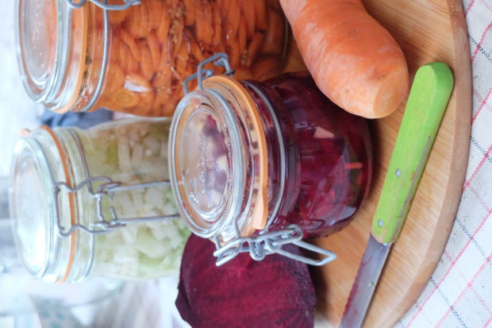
Measured point to point, the jar filled with shredded cabbage near (96,202) and the jar filled with red cabbage near (266,164) are 172 millimetres apart.
Between the jar filled with shredded cabbage near (96,202) and the jar filled with red cabbage near (266,164), the one that lies farther from the camera is the jar filled with shredded cabbage.
From the look of it, the orange rubber gasket near (262,148) is 475 millimetres from the camera.
Measured from the camera, the surface at (115,168) sits behind the glass lid near (205,163) by 80 millimetres.
